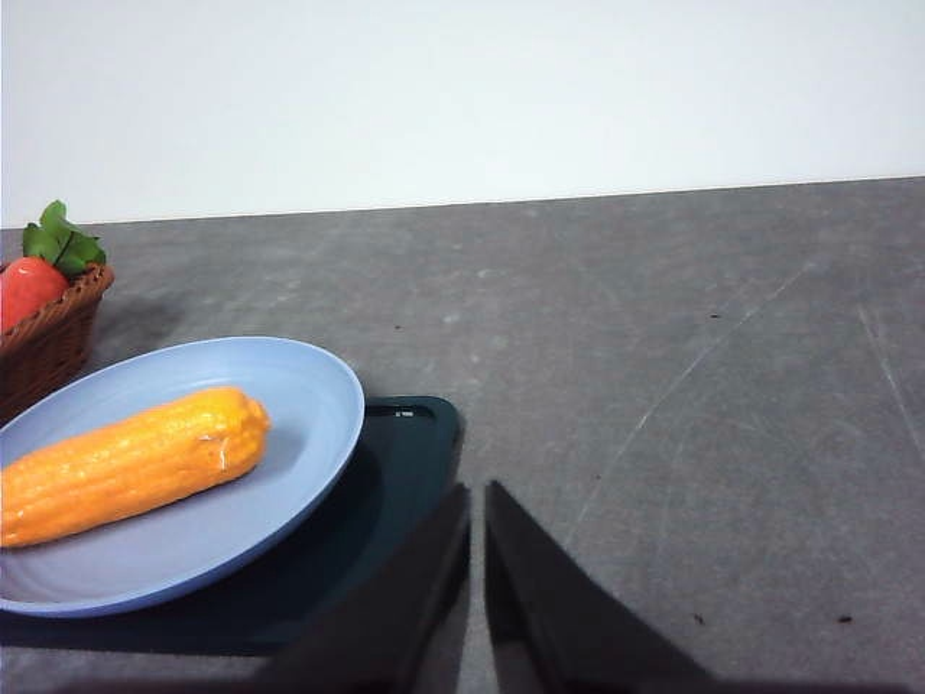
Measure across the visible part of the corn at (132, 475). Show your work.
Physical span ≈ 4.3 cm
Endpoints: (113, 423), (145, 510)
Span in pixels = √((145 - 113)² + (510 - 423)²) = 93 px
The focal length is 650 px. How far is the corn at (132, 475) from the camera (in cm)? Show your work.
Distance from the camera = focal length × physical span / span in pixels = 650 × 4.3 / 93 = 30.1 cm
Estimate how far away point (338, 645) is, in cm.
7.1
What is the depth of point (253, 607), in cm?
26.6
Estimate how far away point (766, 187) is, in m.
0.670
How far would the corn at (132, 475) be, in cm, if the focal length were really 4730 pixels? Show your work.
Distance from the camera = focal length × physical span / span in pixels = 4730 × 4.3 / 93 = 218.7 cm
